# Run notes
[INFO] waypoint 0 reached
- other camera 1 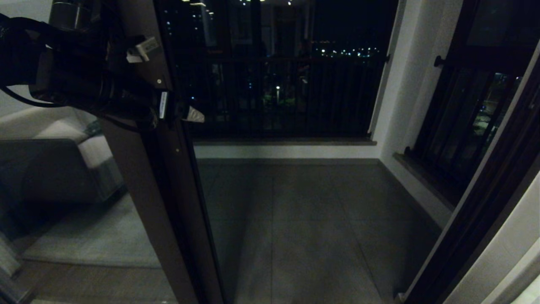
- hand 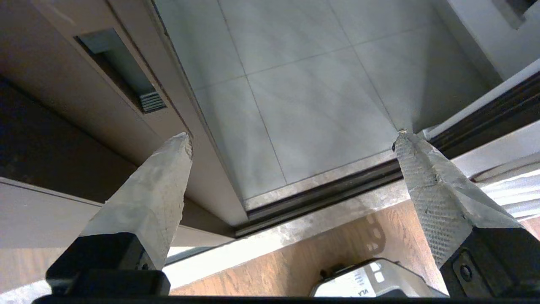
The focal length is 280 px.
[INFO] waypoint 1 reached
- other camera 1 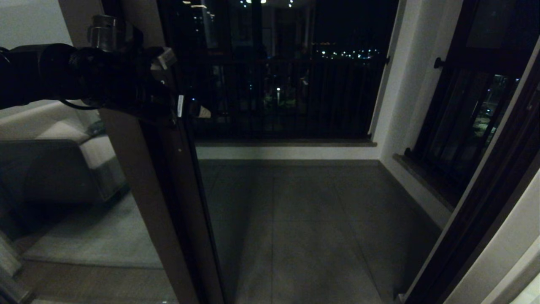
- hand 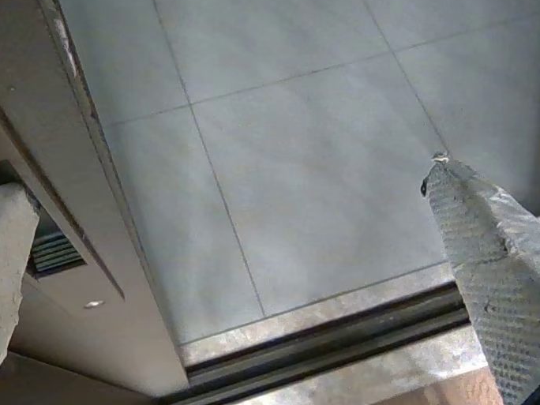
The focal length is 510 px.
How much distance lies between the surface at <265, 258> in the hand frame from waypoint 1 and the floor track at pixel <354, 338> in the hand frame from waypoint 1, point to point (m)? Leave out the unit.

0.27

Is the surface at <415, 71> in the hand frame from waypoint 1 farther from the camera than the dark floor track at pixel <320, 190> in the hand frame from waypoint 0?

yes

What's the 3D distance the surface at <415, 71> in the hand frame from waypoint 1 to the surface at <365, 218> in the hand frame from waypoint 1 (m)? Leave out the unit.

0.43

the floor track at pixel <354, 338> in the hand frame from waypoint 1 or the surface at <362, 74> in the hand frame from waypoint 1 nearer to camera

floor track at pixel <354, 338> in the hand frame from waypoint 1

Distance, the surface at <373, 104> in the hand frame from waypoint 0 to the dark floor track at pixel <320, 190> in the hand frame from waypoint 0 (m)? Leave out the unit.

0.51

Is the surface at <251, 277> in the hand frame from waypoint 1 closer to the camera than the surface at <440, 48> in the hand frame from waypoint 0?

yes

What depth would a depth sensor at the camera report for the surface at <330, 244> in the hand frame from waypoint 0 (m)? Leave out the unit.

1.17

